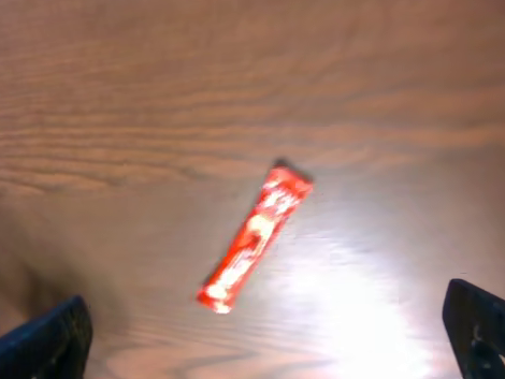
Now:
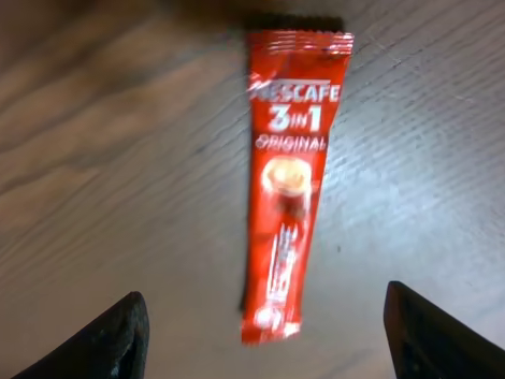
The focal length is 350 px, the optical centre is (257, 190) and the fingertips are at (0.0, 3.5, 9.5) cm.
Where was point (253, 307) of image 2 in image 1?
[211, 283]
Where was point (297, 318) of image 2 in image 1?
[230, 302]
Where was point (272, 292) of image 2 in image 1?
[226, 277]
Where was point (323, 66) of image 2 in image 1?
[295, 191]
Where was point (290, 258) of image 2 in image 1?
[244, 265]
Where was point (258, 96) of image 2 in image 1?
[265, 188]
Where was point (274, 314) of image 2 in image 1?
[220, 290]
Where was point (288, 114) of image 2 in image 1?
[273, 201]
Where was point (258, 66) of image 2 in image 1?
[271, 178]
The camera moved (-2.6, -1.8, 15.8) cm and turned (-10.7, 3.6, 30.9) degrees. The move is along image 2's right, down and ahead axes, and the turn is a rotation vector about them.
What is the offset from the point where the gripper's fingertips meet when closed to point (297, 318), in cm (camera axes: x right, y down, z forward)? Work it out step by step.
In image 1: (230, 302)
Lens distortion: small
Corrected for the turn = (230, 302) rotated by (10.7, -3.6, -30.9) degrees = (253, 240)
Parallax in y = 240 - 318 = -78 px
Pixels from centre = 240 - 190 = 50 px
Depth = (focal length * move down - pixels from centre * move ahead) / parallax = (350 * (-1.8) - 50 * 15.8) / (-78) = (-630 - 790) / (-78) = -1420 / (-78) = 18.2 cm
Right of the camera = (x - centre x) * depth / focal length = (297 - 257) * 18.2 / 350 = 2.1 cm
Down from the camera = (y - centre y) * depth / focal length = (318 - 190) * 18.2 / 350 = 6.7 cm
Offset = (right, down, depth) - fingertips = (2.1, 6.7, 18.2) - (0.0, 3.5, 9.5) = (2.1, 3.2, 8.7) cm
If I closed now, would that point be between the fingertips? no
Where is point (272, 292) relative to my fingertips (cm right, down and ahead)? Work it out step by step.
In image 1: (226, 277)
Lens distortion: small
Corrected for the turn = (226, 277) rotated by (10.7, -3.6, -30.9) degrees = (237, 222)
Parallax in y = 222 - 292 = -70 px
Pixels from centre = 222 - 190 = 32 px
Depth = (focal length * move down - pixels from centre * move ahead) / parallax = (350 * (-1.8) - 32 * 15.8) / (-70) = (-630 - 505.6) / (-70) = -1135.6 / (-70) = 16.2 cm
Right of the camera = (x - centre x) * depth / focal length = (272 - 257) * 16.2 / 350 = 0.7 cm
Down from the camera = (y - centre y) * depth / focal length = (292 - 190) * 16.2 / 350 = 4.7 cm
Offset = (right, down, depth) - fingertips = (0.7, 4.7, 16.2) - (0.0, 3.5, 9.5) = (0.7, 1.2, 6.7) cm
If I closed now, would that point be between the fingertips? no
